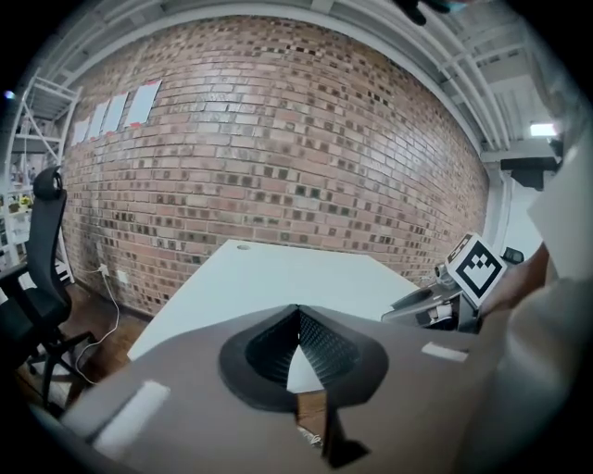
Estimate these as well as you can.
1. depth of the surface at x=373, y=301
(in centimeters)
That's 35.5 cm.
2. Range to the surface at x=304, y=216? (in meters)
Estimated at 0.702 m.
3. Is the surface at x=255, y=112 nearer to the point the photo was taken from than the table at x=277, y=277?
No.
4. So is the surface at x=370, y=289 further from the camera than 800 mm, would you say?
No.
